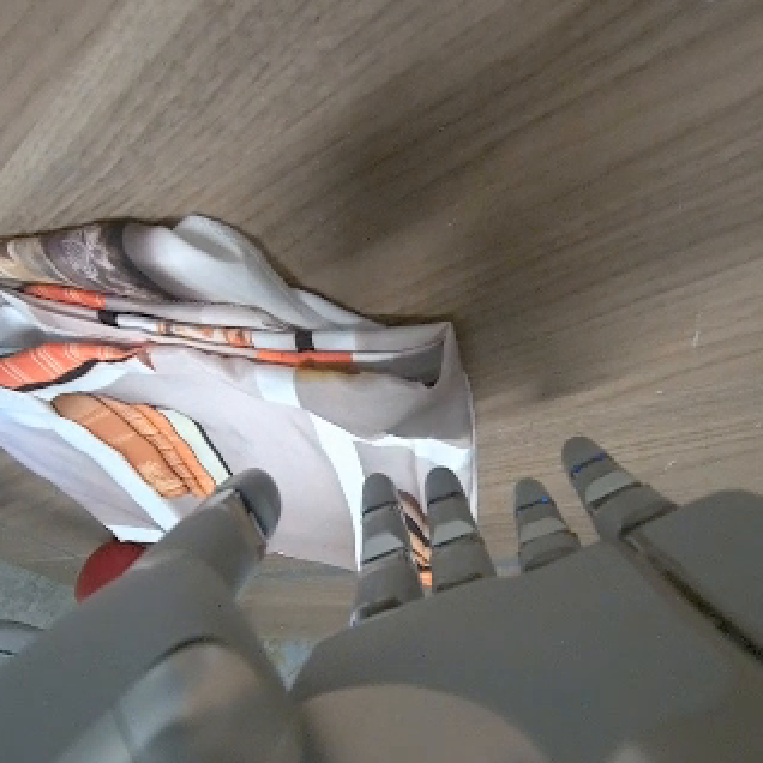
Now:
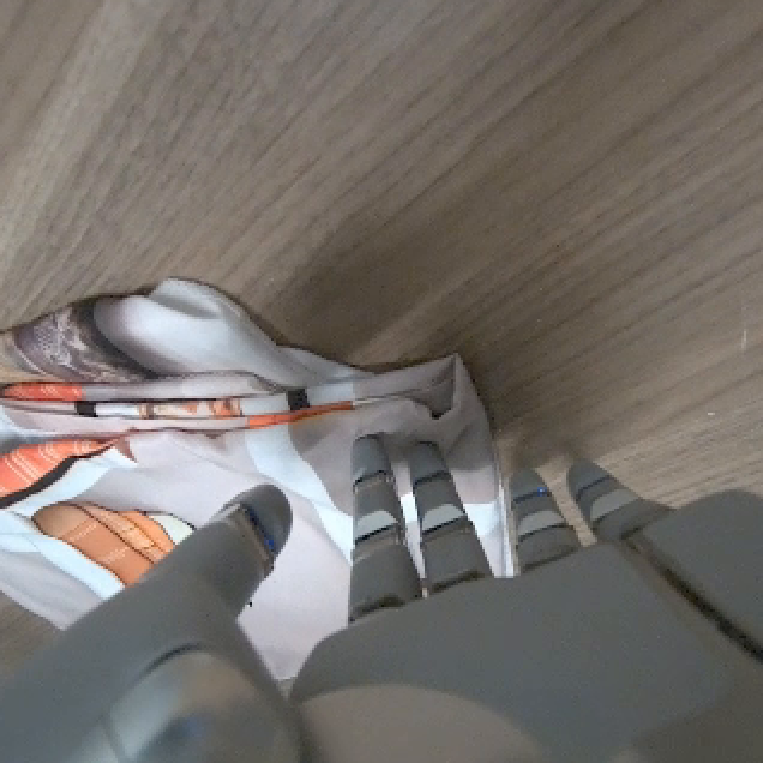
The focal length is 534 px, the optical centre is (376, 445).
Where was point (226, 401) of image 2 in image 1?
[239, 332]
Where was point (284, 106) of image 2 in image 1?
[317, 87]
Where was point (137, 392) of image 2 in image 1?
[158, 310]
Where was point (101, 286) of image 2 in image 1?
[128, 210]
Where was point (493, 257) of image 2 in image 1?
[491, 242]
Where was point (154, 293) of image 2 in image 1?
[179, 227]
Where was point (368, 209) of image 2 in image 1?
[384, 185]
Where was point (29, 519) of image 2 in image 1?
[48, 403]
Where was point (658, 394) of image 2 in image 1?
[618, 371]
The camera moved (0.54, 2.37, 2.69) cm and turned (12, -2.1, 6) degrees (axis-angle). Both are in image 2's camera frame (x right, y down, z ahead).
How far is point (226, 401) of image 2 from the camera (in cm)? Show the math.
Same point in image 1: (239, 332)
Lens distortion: small, but non-square pixels can throw off triangulation
Depth ~ 19.3 cm
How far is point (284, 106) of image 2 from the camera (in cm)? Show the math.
Same point in image 1: (317, 87)
Lens distortion: small, but non-square pixels can throw off triangulation
Depth ~ 13.9 cm
